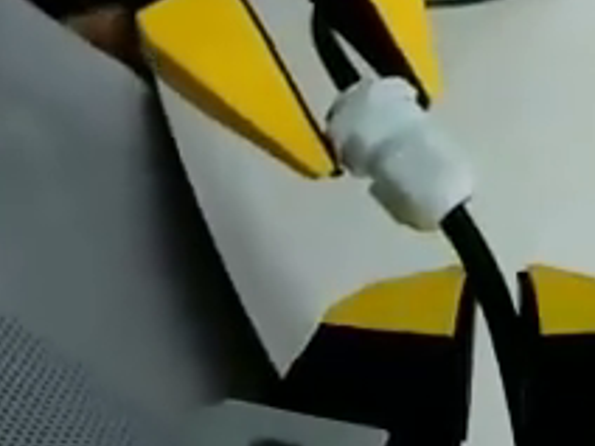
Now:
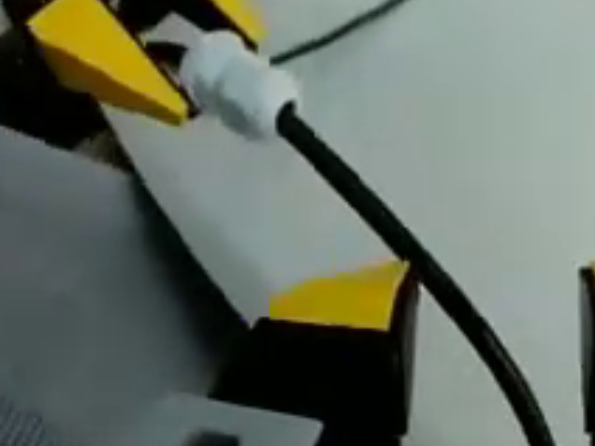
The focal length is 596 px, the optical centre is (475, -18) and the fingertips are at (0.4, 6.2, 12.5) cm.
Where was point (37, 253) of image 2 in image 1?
[29, 153]
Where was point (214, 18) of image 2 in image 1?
[387, 57]
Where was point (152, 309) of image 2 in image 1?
[129, 219]
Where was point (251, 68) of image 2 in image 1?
[428, 149]
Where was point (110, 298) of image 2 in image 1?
[92, 203]
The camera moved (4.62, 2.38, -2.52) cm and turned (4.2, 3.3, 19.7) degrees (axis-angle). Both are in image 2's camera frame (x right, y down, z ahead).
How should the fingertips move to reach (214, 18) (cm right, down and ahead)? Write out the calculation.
Match in image 1: (387, 57)
Lens distortion: too large to triangulate
Estimated depth ≈ 15.2 cm
Right of the camera ≈ -7.2 cm
Down from the camera ≈ 1.0 cm
Offset = (right, down, depth) − fingertips = (-7.2, 1.0, 15.2) − (0.4, 6.2, 12.5) = (-7.6, -5.2, 2.7) cm
Between the fingers? no
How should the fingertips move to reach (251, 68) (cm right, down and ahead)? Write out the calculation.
Match in image 1: (428, 149)
Lens distortion: large, but it has little effect on this depth
Without the rotation = (428, 149) rotated by (-4.2, -3.3, -19.7) degrees = (461, 209)
Parallax in x = 461 − 251 = 210 px
Pixels from centre = 461 − 475 = -14 px
Depth = (focal length × move right − pixels from centre × move ahead) / parallax = (596 × 4.62 − (-14) × (-2.52)) / 210 = (2753.52 − 35.28) / 210 = 2718.24 / 210 = 12.9 cm
Right of the camera ≈ -5.2 cm
Down from the camera ≈ 2.0 cm
Offset = (right, down, depth) − fingertips = (-5.2, 2.0, 12.9) − (0.4, 6.2, 12.5) = (-5.6, -4.2, 0.4) cm
Between the fingers? no
